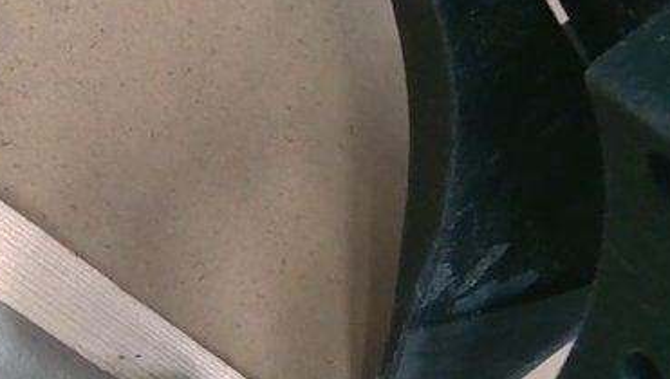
Query: Given 7 cm, is the spot at (107, 345) nearer the camera than that?
A) Yes B) No
Result: B)
Query: What distance is the spot at (221, 257) from the camera at?
A) 16.0 cm B) 31.6 cm
Result: A)
Query: please estimate depth for the spot at (320, 139)
A) 17.3 cm B) 8.4 cm
Result: A)
Query: Guess how far the spot at (134, 217) is from the lens.
A) 26.1 cm B) 5.0 cm C) 8.6 cm D) 15.0 cm
Result: D)
Query: Of the spot at (300, 192) and the spot at (645, 349), which sits deeper in the scene?
A) the spot at (300, 192) B) the spot at (645, 349)
Result: A)
Query: Checking: how far is the spot at (152, 159) from my camera right now?
A) 15.3 cm B) 8.4 cm
Result: A)
